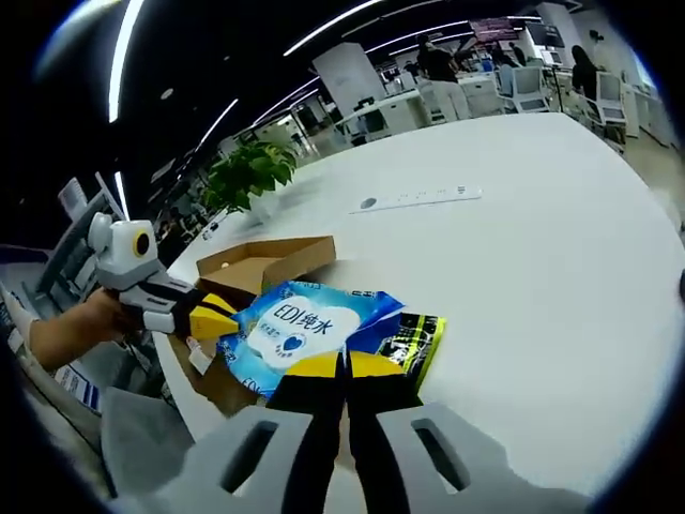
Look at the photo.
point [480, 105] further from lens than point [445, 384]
Yes
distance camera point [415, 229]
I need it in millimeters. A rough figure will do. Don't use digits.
Three hundred sixty-one millimetres
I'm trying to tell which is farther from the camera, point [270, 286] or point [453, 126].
Point [453, 126]
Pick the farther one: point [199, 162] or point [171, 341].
Point [199, 162]
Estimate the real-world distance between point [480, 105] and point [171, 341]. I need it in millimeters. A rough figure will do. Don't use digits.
Three thousand ninety millimetres
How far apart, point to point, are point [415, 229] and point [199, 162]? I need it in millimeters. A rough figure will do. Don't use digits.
Six thousand nine hundred fifty-eight millimetres
